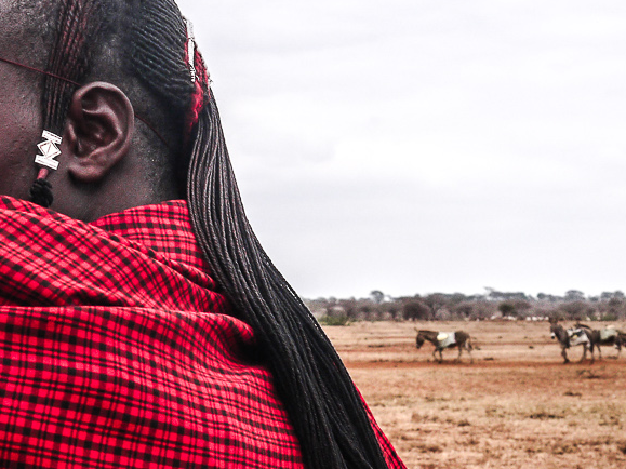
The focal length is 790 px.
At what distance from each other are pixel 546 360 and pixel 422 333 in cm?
561

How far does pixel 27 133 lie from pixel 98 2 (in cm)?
28

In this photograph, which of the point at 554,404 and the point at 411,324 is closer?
the point at 554,404

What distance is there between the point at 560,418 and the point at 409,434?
3684 mm

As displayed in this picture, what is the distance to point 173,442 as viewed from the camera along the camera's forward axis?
87cm

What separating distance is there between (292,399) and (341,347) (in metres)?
38.0

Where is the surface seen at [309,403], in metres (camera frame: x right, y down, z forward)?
(0.00, 0.23, 1.07)

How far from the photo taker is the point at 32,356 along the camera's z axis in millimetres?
848

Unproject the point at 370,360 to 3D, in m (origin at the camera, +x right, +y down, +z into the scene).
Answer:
(2.43, 5.24, 32.76)

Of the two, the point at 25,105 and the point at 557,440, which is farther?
the point at 557,440

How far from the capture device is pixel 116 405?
2.79 ft

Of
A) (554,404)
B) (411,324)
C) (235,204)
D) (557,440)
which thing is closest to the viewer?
(235,204)

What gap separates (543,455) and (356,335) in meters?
36.5

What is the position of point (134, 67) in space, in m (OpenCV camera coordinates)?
(-0.29, -0.27, 1.32)

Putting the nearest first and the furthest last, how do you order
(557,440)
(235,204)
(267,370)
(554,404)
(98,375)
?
(98,375)
(267,370)
(235,204)
(557,440)
(554,404)

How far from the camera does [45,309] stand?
858mm

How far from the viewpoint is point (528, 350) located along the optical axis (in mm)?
38220

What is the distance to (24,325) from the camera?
2.80ft

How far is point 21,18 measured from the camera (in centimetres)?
124

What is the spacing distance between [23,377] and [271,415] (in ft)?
1.09

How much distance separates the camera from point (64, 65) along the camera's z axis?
125 centimetres

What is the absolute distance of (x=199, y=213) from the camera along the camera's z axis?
121cm

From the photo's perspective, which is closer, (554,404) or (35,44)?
(35,44)
